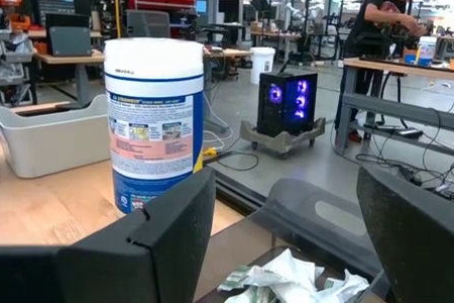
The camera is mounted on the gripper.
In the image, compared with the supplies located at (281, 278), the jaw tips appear higher.
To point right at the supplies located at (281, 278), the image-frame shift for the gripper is down.
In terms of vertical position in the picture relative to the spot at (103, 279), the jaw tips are further up.
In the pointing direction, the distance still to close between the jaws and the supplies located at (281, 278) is 11.9 cm.
